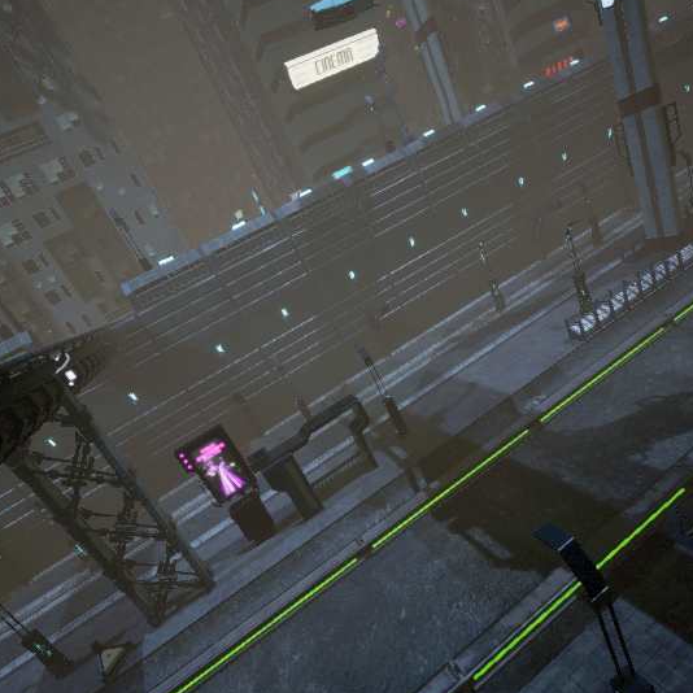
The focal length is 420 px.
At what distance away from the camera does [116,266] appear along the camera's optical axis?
4356cm

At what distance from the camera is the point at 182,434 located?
97.0 ft

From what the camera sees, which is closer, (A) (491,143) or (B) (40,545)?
(B) (40,545)

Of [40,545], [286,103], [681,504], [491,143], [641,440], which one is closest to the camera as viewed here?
[681,504]

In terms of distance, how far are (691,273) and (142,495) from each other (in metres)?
32.0

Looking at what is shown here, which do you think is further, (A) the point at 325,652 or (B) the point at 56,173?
(B) the point at 56,173

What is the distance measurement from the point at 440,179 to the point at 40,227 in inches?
1373

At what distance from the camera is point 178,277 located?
29.2m

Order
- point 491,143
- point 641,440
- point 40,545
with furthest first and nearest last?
point 491,143, point 40,545, point 641,440

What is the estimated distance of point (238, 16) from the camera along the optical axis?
1643 inches

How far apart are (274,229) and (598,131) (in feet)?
108

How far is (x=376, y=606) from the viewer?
14709 millimetres

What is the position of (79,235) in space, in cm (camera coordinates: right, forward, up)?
(-2501, 3954, 1025)

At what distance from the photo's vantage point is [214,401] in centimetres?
3038

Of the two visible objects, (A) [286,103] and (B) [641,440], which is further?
(A) [286,103]

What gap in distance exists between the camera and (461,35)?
48.8 m

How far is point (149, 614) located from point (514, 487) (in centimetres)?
1642

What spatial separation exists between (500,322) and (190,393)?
2309 centimetres

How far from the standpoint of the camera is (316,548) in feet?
59.1

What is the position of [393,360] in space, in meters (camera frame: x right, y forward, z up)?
(3.79, 33.43, -1.20)

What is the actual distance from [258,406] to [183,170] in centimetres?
4593

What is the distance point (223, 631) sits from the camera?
16.4 m

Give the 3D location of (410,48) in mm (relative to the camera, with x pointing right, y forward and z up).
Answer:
(8201, 56044, 37927)
